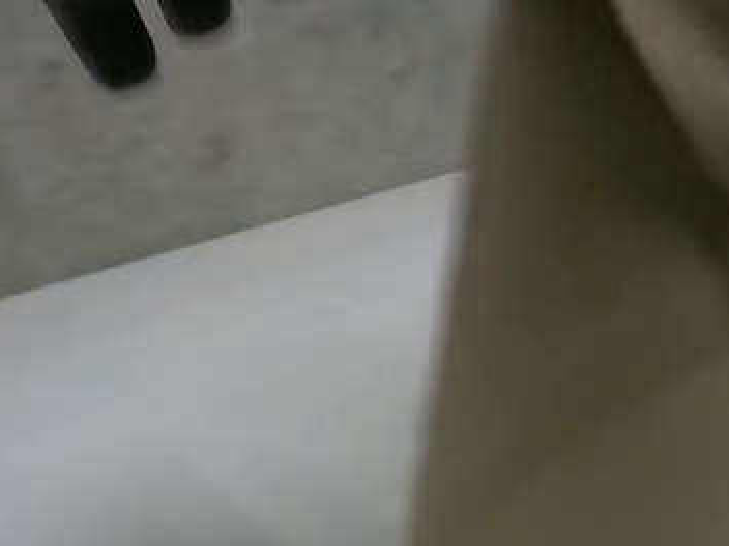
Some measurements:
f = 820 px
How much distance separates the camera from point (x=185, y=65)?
0.647 metres
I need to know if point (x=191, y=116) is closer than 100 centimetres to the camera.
yes
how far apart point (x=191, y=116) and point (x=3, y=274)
0.183 metres
